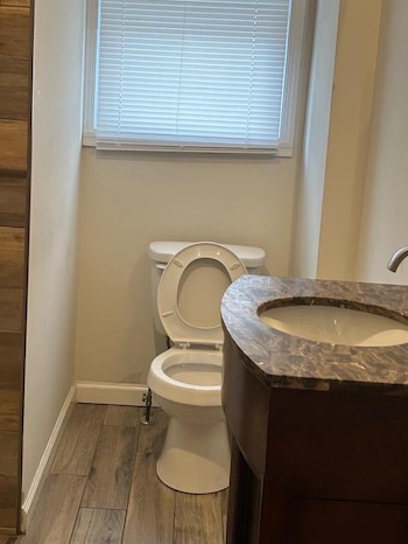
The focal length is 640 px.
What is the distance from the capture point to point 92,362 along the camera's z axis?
2.95m

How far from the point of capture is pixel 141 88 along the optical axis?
2.66 m

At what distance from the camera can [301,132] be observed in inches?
107

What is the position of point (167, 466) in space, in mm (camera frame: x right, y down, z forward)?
(-135, 695, 2402)

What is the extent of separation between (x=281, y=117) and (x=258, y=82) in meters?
0.18

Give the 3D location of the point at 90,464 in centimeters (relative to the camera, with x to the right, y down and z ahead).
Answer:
(-43, 71, 248)

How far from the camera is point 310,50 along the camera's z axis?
2.63m

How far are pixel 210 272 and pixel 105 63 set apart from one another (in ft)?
3.28

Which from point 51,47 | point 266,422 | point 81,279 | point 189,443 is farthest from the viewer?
point 81,279

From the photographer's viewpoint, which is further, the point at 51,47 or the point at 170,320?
the point at 170,320

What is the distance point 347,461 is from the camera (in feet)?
3.68

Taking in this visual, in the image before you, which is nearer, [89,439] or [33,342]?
[33,342]

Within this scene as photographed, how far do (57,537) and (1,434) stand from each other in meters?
0.38

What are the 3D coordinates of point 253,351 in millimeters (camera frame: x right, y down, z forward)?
(87, 139, 1158)

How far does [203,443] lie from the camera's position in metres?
2.36

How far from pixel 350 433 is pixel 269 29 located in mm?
1986

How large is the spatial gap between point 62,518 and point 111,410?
79 centimetres

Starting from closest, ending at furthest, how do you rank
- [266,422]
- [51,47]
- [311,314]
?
[266,422], [311,314], [51,47]

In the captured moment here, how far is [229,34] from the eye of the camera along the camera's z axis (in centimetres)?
262

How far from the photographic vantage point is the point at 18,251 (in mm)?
1836

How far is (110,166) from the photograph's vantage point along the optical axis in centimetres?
272

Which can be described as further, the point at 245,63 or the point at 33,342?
the point at 245,63

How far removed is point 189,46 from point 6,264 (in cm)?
133
